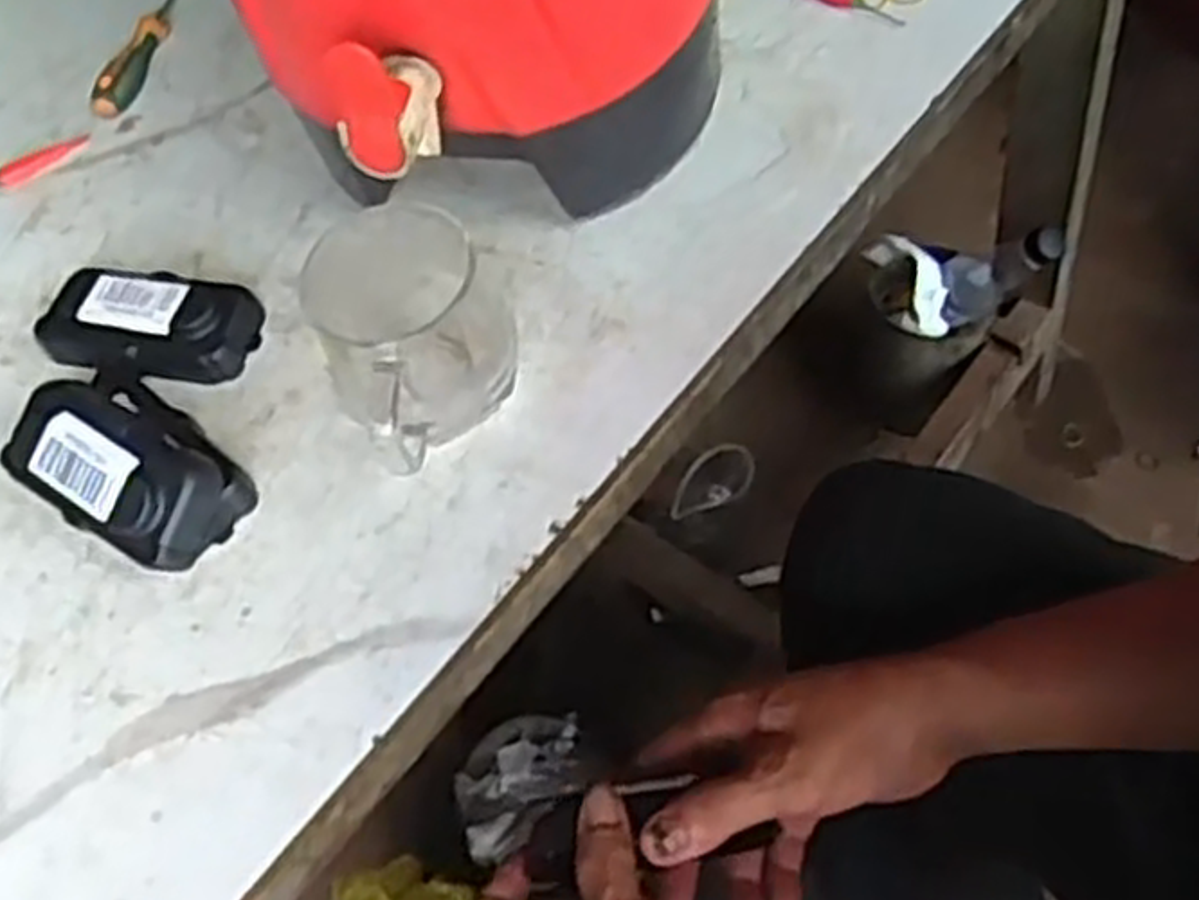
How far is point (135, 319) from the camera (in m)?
0.615
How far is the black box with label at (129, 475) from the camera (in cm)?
56.9
